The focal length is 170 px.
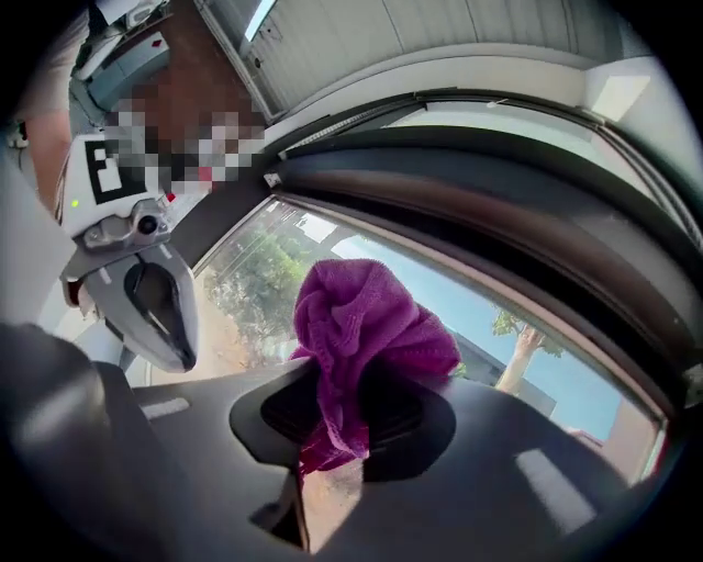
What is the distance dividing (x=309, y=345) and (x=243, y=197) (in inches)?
19.93

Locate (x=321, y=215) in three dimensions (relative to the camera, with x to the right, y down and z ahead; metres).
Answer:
(-0.054, -0.126, 0.318)

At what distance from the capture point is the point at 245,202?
0.416 m

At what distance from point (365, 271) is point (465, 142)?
0.568 feet

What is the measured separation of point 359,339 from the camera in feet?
0.269

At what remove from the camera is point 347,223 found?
25.9 centimetres

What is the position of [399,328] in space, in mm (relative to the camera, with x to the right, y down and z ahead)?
(26, 25, 80)

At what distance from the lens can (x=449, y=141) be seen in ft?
0.421

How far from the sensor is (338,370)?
0.082 metres

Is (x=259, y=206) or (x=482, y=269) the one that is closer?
(x=482, y=269)

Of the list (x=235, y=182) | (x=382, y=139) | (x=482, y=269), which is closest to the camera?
(x=482, y=269)

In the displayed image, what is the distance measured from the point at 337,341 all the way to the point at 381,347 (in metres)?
0.022

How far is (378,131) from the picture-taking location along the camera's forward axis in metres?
0.182

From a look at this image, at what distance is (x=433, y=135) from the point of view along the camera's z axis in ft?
0.453

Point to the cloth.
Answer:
(368, 319)

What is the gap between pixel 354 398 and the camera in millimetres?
84

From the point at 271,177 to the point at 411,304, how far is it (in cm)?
51.5

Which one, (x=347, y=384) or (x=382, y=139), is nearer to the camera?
(x=347, y=384)
